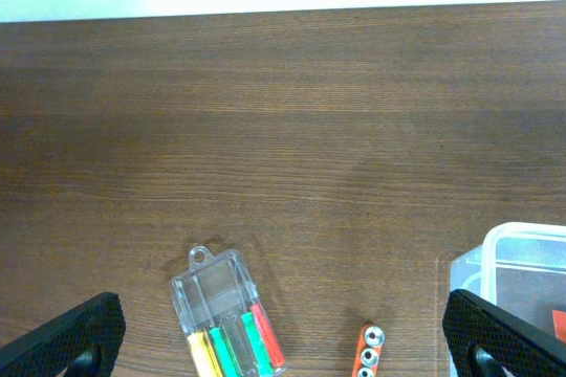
Prompt: How far does the arm still need to advance before the fingertips are even with the container at (542, 268) in metres? Number only.
Response: 0.167

Prompt: What's the depth to the screwdriver case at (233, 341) in metres? Number only.
Response: 0.298

Prompt: In the left-right direction, how far is the container at (542, 268) from the fingers in metres? Number only. Count right as positive.
Response: +0.227

Prompt: Move the end effector until it points at the screwdriver case — how far in each direction, sideways and vertical in metres? Number only. Use signs: + is right and down.
Response: (-0.046, +0.179)

